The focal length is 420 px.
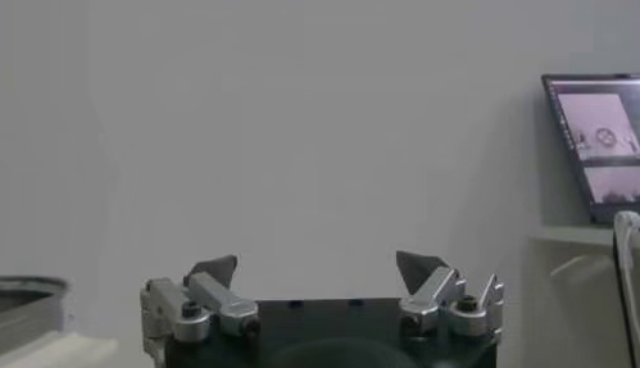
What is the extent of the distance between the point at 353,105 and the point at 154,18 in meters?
0.32

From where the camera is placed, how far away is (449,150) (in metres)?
0.65

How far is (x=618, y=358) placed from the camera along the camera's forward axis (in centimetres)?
67.4

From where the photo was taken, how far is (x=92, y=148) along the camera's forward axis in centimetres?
60.4

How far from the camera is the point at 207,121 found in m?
0.62

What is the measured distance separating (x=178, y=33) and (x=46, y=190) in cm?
29.9

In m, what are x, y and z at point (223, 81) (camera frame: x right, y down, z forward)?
(-0.143, -0.152, 0.619)

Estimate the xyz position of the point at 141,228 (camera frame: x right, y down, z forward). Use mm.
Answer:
(-259, 65, 606)

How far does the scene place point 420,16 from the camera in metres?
0.65

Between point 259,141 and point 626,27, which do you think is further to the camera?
point 626,27

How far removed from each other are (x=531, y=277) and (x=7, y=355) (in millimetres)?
665

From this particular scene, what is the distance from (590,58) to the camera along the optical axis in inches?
27.59

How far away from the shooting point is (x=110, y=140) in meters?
0.60

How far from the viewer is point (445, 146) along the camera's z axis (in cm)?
65.2

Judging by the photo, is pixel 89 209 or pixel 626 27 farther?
pixel 626 27

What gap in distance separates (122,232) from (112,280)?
2.70 inches

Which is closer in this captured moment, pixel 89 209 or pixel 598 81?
pixel 89 209

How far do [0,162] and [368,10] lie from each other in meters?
0.59

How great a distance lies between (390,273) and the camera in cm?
63.3

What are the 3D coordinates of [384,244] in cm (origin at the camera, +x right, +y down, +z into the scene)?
(9.5, 8.9, 63.5)

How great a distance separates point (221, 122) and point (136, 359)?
36.1cm
